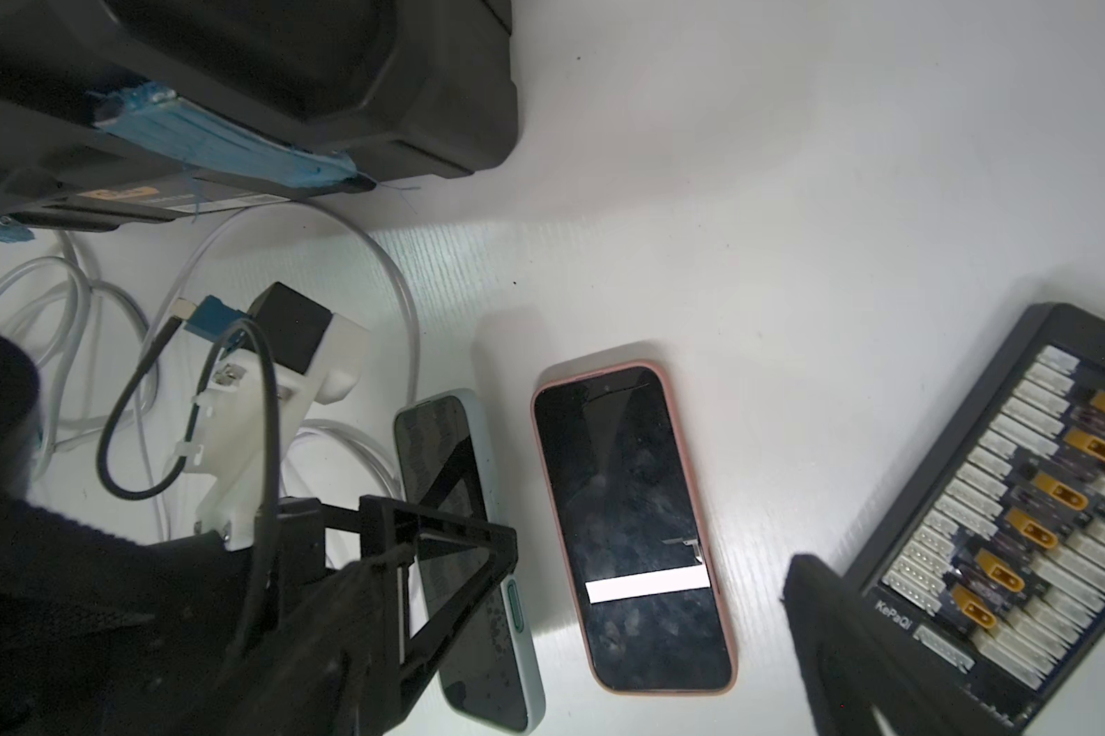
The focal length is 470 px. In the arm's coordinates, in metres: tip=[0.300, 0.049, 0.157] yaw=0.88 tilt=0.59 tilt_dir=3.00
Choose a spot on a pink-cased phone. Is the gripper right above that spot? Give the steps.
Pink-cased phone: at (636, 364)
Spot straight below the gripper: (673, 446)
Error right in the image ≈ -0.018 m
Error up in the image ≈ 0.036 m
Image right, in the arm's axes = (cos(yaw), sin(yaw)) = (cos(0.88), sin(0.88)) = (0.637, 0.771)
Image up, in the arm's axes = (-sin(yaw), cos(yaw)) = (-0.771, 0.637)
Move = error right · image right + error up · image up = -0.018 · (0.637, 0.771) + 0.036 · (-0.771, 0.637) = (-0.039, 0.009) m
Target = tip + move = (0.300, 0.049) + (-0.039, 0.009) = (0.261, 0.058) m
Length of the move = √((-0.039)² + 0.009²) = 0.040 m
Lined up (within 0.02 m)? 0.040 ≥ 0.02, so no
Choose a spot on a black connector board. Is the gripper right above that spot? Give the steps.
Black connector board: at (1087, 451)
Spot straight below the gripper: (673, 446)
Error right in the image ≈ 0.146 m
Error up in the image ≈ 0.012 m
Image right, in the arm's axes = (cos(yaw), sin(yaw)) = (cos(0.88), sin(0.88)) = (0.637, 0.771)
Image up, in the arm's axes = (-sin(yaw), cos(yaw)) = (-0.771, 0.637)
Move = error right · image right + error up · image up = 0.146 · (0.637, 0.771) + 0.012 · (-0.771, 0.637) = (0.084, 0.120) m
Target = tip + move = (0.300, 0.049) + (0.084, 0.120) = (0.384, 0.169) m
Length of the move = √(0.084² + 0.120²) = 0.146 m
Lined up (within 0.02 m)? 0.146 ≥ 0.02, so no
